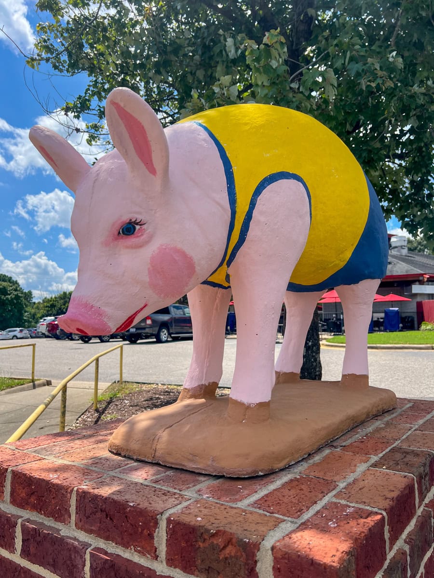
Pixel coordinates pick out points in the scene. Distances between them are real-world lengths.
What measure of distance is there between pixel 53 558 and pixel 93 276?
1.03 metres

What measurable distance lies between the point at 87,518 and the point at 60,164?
1380 mm

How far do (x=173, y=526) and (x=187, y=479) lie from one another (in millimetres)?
345

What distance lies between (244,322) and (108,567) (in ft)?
3.38

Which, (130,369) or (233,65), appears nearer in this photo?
(233,65)

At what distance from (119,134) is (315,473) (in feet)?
4.88

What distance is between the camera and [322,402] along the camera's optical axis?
2273mm

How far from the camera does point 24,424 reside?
262cm

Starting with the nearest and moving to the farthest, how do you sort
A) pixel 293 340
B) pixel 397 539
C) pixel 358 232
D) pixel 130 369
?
1. pixel 397 539
2. pixel 358 232
3. pixel 293 340
4. pixel 130 369

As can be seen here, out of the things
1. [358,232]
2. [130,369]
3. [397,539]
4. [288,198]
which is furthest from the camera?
[130,369]

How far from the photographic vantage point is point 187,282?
1.78m

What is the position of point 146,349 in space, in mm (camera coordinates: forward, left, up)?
(14016, 2303, -1988)

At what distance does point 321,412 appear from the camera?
2.11 metres

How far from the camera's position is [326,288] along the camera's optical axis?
8.65 ft

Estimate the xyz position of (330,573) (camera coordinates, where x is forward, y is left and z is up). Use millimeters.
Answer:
(1038, -273, -689)

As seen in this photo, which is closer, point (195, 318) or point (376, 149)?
point (195, 318)

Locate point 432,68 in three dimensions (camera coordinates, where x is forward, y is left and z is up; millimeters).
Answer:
(4191, -2099, 2155)

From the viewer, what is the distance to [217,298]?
239 centimetres

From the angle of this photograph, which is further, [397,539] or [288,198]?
[288,198]

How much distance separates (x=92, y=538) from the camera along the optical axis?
4.88 ft

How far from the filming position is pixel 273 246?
6.18 ft

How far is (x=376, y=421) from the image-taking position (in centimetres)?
243

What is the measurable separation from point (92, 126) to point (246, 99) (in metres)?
3.30
